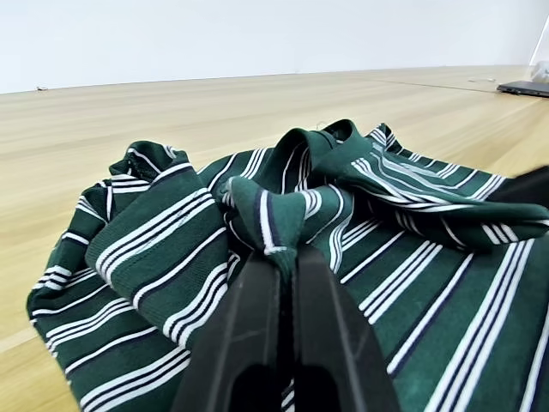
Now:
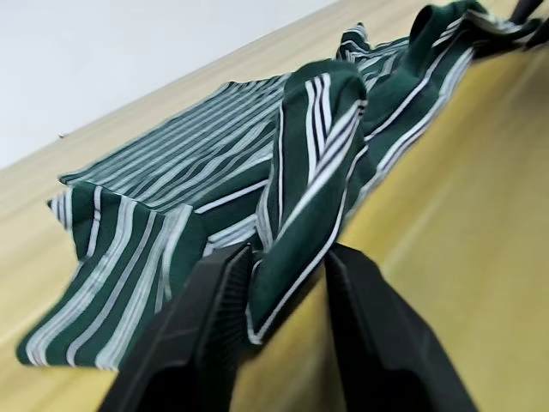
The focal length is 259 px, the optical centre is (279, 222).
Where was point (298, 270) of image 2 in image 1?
moved
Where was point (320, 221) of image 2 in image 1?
moved
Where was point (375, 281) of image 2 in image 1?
on the gripper
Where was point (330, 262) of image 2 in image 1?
on the gripper
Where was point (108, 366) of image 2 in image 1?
out of view
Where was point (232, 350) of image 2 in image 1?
on the gripper
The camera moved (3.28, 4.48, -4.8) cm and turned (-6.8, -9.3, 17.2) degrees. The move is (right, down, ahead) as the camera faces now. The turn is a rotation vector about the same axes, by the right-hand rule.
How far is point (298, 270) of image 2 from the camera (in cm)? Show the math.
Same point in image 1: it moved, so can't triangulate
Depth by eye ≈ 8.6 cm
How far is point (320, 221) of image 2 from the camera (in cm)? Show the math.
Same point in image 1: it moved, so can't triangulate
Depth by eye ≈ 8.6 cm
